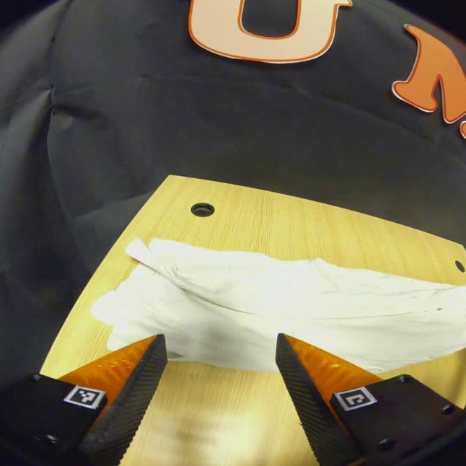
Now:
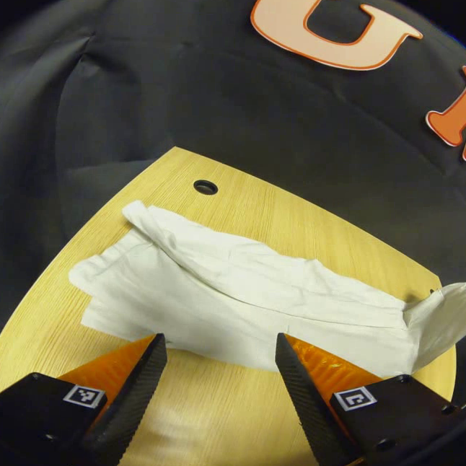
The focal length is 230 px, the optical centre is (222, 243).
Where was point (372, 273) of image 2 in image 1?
[385, 259]
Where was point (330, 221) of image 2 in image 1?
[332, 215]
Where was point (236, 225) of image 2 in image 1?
[234, 240]
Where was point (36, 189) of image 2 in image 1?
[53, 237]
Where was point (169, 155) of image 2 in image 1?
[164, 185]
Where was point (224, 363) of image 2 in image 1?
[234, 370]
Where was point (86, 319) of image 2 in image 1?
[111, 344]
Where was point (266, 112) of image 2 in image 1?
[238, 125]
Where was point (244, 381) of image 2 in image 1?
[255, 385]
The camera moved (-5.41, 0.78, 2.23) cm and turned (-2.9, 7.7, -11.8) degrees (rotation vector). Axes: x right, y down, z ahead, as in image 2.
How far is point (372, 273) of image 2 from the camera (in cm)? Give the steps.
In image 1: (385, 259)
Lens distortion: too large to triangulate
Estimated depth ≈ 43.9 cm
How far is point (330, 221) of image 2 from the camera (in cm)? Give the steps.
In image 1: (332, 215)
Lens distortion: too large to triangulate
Estimated depth ≈ 52.4 cm
